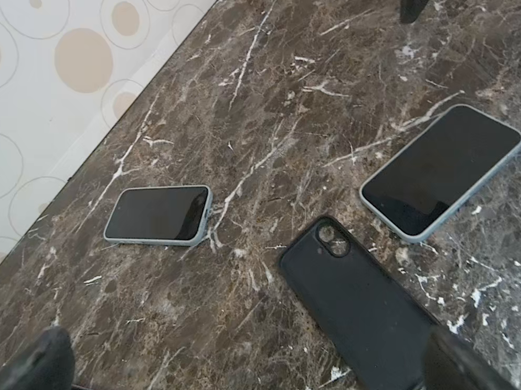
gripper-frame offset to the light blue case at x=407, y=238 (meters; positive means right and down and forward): +0.146, +0.124, +0.184
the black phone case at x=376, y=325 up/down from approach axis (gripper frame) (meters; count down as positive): +0.169
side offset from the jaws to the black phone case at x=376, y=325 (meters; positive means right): +0.109
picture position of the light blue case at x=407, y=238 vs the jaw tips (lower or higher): higher
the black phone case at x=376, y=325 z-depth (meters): 0.292
